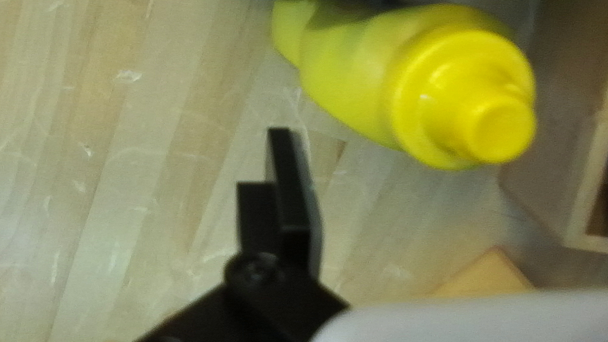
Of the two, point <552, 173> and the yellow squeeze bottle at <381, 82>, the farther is point <552, 173>.
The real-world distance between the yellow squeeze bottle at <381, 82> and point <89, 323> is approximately 24.1cm.
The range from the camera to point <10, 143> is 29.9cm.
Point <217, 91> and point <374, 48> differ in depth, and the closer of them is point <374, 48>.
